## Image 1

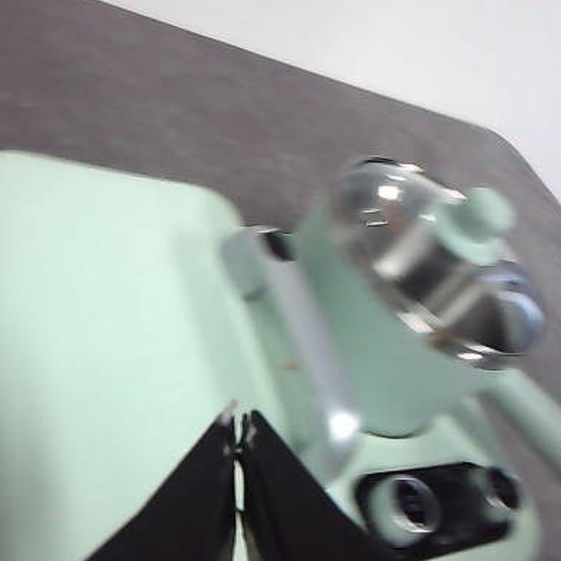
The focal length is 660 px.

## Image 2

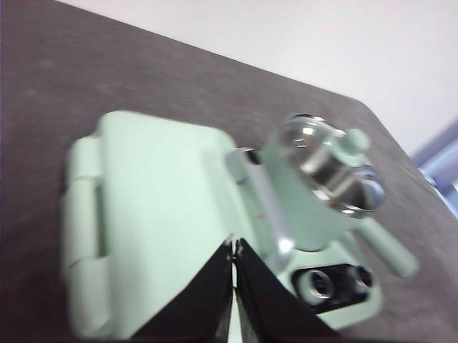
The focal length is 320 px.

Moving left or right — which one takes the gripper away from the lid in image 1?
Left
